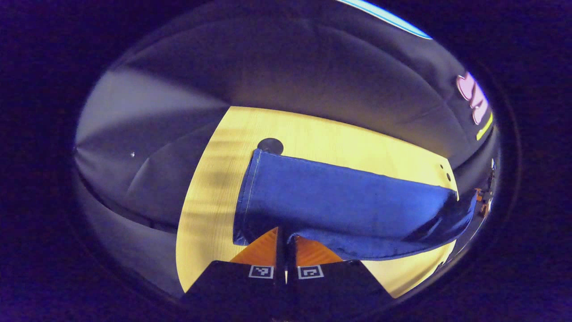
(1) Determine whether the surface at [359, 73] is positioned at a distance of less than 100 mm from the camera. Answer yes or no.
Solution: no
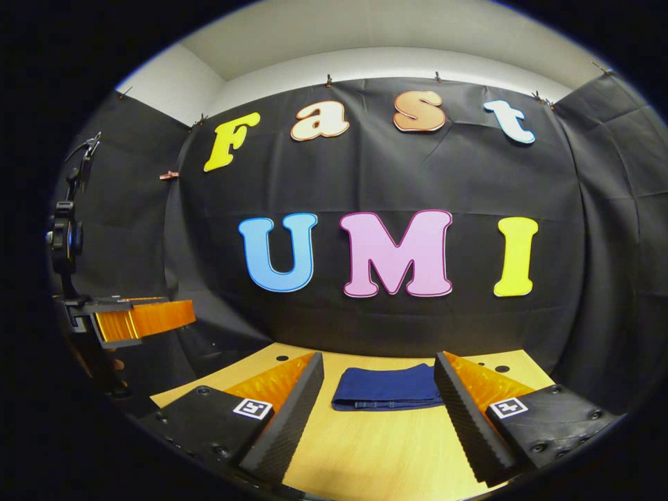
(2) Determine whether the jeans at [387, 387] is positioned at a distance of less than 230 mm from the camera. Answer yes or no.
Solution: no
